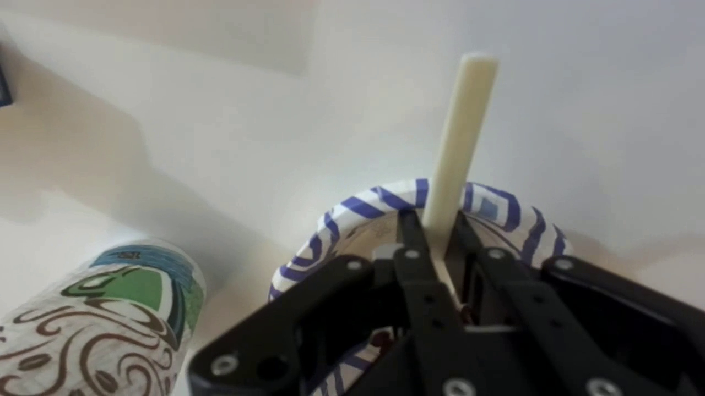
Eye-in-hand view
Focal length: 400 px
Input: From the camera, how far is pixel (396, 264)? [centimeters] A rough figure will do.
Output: approximately 12 centimeters
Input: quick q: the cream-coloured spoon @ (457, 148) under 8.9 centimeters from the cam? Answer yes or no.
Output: no
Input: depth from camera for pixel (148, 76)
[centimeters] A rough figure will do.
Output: approximately 18 centimeters
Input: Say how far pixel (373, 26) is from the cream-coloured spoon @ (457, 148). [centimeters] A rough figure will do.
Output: approximately 7 centimeters
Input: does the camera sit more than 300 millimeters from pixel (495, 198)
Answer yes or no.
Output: no
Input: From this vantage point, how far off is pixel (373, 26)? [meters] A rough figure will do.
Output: approximately 0.18 meters
